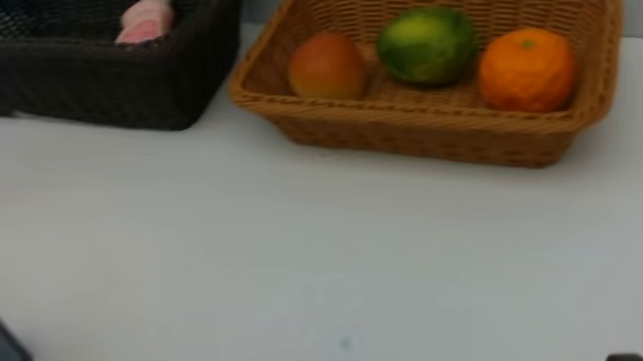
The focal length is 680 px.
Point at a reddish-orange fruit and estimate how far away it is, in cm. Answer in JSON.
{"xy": [326, 65], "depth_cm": 56.6}
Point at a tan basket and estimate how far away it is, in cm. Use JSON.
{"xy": [445, 123], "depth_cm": 49.1}
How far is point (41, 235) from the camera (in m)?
0.563
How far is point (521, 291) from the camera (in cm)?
46.2
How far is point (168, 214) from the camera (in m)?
0.560
